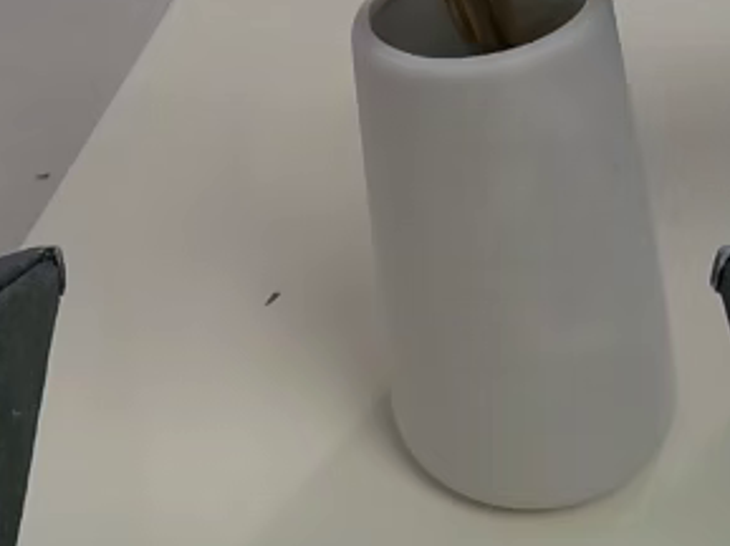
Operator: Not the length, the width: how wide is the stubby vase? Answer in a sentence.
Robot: The physical width of the stubby vase comes out to 68 mm.
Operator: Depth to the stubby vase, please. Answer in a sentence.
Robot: The camera depth at the stubby vase is 219 mm.
